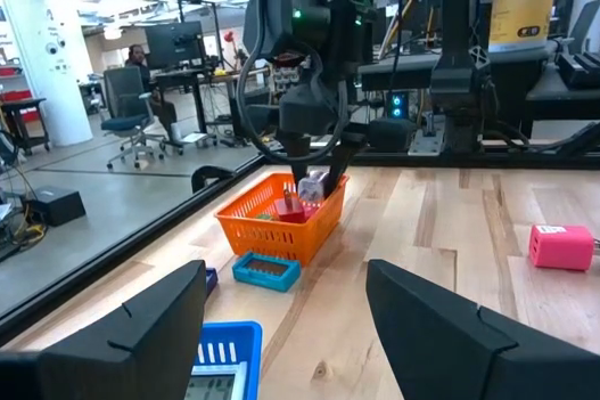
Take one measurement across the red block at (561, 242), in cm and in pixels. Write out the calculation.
Actual span: about 3.8 cm
Edge pixels: (561, 226), (561, 268)
Apparent span = 268 - 226 = 42 px
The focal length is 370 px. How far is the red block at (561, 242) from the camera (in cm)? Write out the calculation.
Depth = focal length * actual span / apparent span = 370 * 3.8 / 42 = 33.5 cm
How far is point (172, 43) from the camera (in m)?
4.03
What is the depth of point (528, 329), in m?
0.07
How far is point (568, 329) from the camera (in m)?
0.27
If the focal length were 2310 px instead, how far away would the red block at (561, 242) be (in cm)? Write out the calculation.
Depth = focal length * actual span / apparent span = 2310 * 3.8 / 42 = 209.0 cm
